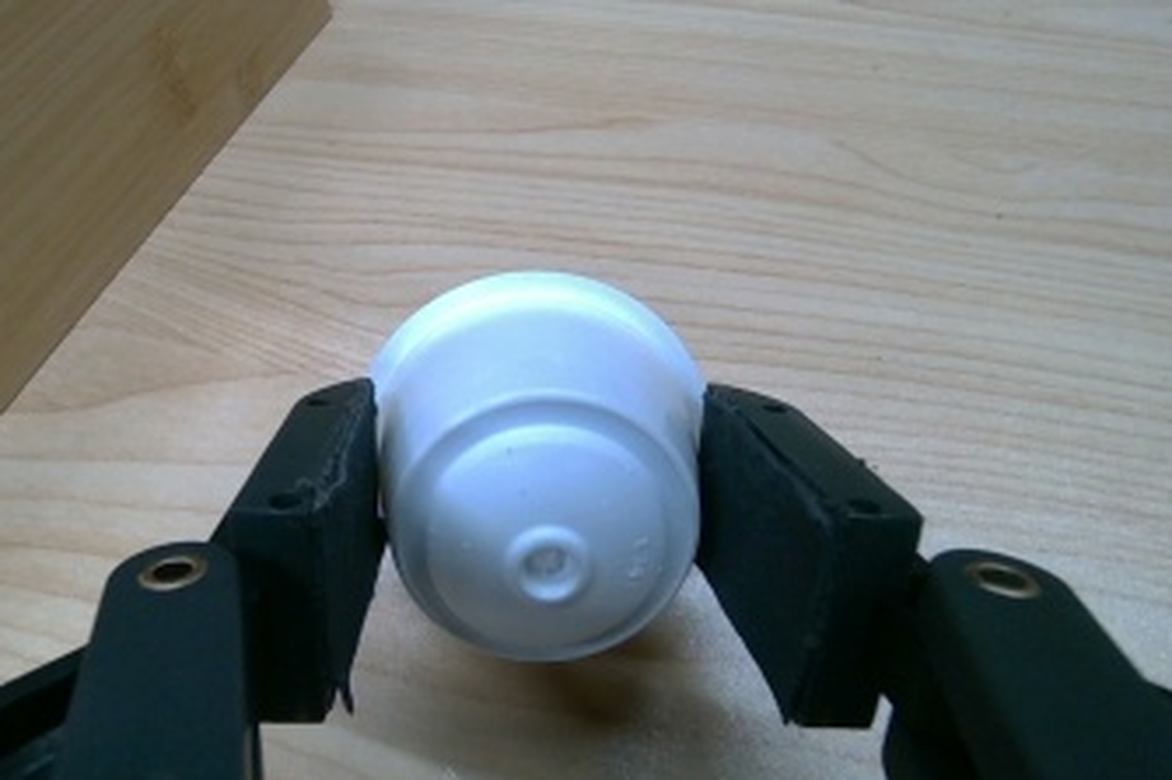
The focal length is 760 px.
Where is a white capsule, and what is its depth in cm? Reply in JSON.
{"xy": [540, 473], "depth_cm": 8.1}
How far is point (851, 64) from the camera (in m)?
0.192
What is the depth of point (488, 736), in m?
0.115
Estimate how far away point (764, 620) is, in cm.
8.0
